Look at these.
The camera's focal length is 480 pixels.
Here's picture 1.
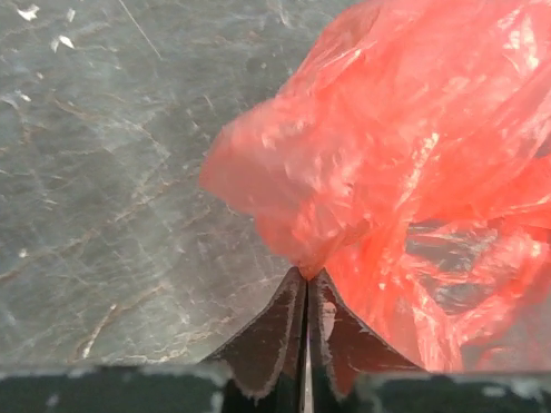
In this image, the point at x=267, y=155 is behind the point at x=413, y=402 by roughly 12.1 cm.
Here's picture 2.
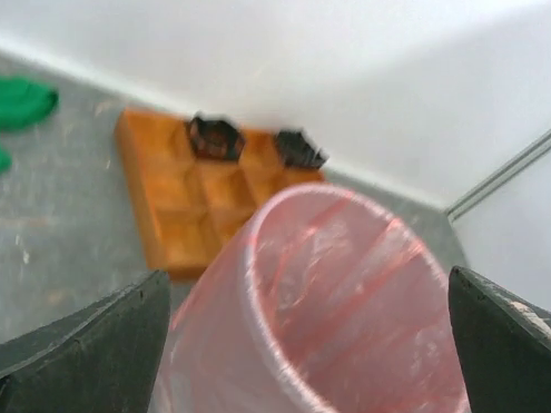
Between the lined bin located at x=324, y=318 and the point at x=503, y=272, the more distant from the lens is the point at x=503, y=272.
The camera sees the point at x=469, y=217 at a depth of 114.5 cm.
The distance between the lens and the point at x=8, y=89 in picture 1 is 28.7 cm.
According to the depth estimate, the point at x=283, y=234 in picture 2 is 47.4 cm from the camera.
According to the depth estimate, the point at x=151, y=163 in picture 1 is 30.3 cm from the camera.
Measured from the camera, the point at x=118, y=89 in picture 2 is 79.3 cm away.
